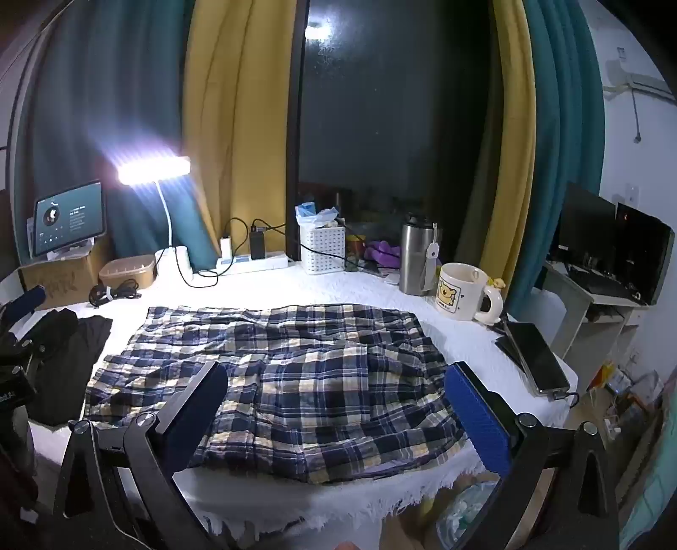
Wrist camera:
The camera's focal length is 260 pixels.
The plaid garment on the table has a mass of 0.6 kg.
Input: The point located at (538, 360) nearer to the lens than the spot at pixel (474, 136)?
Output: Yes
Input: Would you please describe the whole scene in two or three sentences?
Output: A dark plaid garment lies on a table with a white cover, between two black robot grippers. Around it are a lit lamp, a small screen, a white basket, a metal flask, a mug and a dark tablet-like device. Behind the table is a dark window with teal and yellow curtains, and another desk with a monitor stands on the right.
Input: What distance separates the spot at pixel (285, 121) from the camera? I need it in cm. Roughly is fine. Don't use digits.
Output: Fifty-one centimetres
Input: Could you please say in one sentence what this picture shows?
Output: A robot with two black grippers faces a white-covered table where a plaid garment is laid out, with a lamp, a mug and other items around it.
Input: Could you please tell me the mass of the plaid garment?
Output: 0.6 kg
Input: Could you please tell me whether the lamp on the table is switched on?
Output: Yes, it is on.
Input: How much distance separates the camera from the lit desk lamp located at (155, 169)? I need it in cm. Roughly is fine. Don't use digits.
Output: Thirty-nine centimetres
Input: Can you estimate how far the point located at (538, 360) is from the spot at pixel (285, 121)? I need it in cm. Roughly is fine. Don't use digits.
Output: Seventy centimetres
